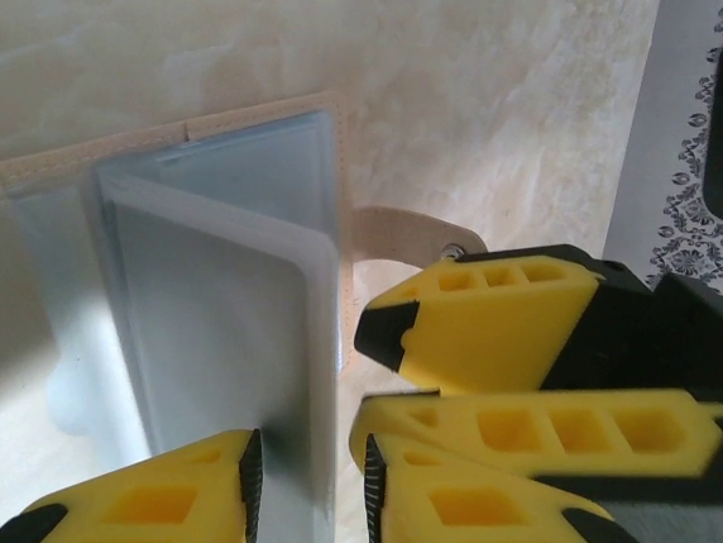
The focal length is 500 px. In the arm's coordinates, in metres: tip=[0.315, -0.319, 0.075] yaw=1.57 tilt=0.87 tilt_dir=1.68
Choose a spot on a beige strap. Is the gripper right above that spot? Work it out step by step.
Beige strap: pixel (396, 234)
Where the gripper would land: (296, 444)
Gap right in the picture ≈ 0.106 m
Gap up in the picture ≈ 0.010 m
Picture right, in the arm's axes = (cos(yaw), sin(yaw)) = (cos(1.57), sin(1.57)) = (0.001, 1.000)
Picture up, in the arm's axes = (-sin(yaw), cos(yaw)) = (-1.000, 0.001)
Move = gap right * picture right + gap up * picture up = 0.106 * (0.001, 1.000) + 0.010 * (-1.000, 0.001) = (-0.010, 0.106) m
New position = tip + move = (0.315, -0.319) + (-0.010, 0.106) = (0.305, -0.213) m
Distance to move = sqrt((-0.010)^2 + 0.106^2) = 0.106 m
Lined up (within 0.02 m)? 0.106 >= 0.02, so no
